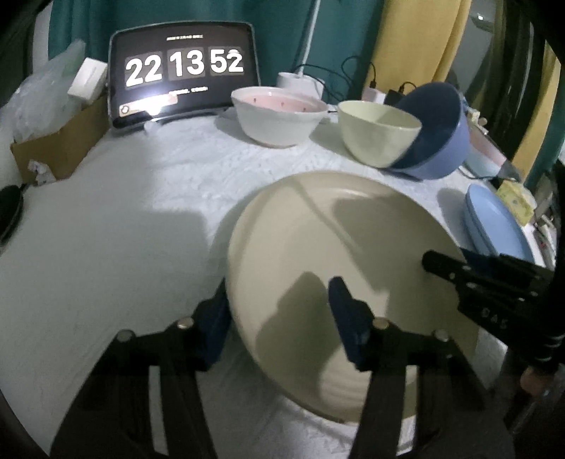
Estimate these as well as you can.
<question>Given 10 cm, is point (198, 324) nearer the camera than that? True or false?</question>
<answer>True</answer>
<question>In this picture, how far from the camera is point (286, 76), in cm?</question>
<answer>33.2 cm</answer>
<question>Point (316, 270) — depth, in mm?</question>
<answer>142 mm</answer>
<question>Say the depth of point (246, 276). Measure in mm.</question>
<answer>113 mm</answer>
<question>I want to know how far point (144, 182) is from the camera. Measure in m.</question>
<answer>0.176 m</answer>
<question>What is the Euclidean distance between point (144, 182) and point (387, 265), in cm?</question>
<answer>22.7 cm</answer>
